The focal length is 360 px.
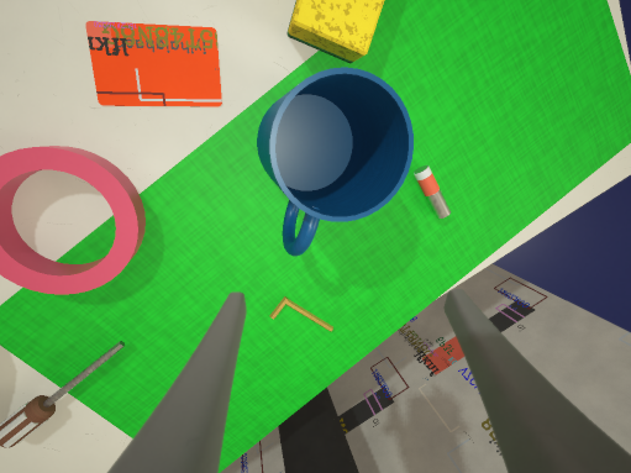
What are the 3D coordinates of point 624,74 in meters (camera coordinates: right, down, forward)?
(0.297, -0.155, 0.342)

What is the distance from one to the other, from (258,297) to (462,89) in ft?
0.842

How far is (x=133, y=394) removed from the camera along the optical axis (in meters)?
0.320

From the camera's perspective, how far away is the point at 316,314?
1.112 feet

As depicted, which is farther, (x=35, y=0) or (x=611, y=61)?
(x=611, y=61)

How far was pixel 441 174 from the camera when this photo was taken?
32.8 centimetres

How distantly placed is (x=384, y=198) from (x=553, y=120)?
0.797 ft

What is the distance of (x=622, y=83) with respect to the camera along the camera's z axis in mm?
344

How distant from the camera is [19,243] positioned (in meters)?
0.261

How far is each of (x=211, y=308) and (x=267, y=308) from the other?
4.9 cm

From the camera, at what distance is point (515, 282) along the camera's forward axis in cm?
77.9

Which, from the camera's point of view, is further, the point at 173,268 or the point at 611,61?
the point at 611,61

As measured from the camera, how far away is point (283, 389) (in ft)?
1.161

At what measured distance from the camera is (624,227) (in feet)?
4.860

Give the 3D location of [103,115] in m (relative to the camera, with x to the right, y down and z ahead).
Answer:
(-0.154, -0.088, 0.257)

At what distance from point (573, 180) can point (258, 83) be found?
32.5cm

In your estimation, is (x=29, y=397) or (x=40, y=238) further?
(x=29, y=397)
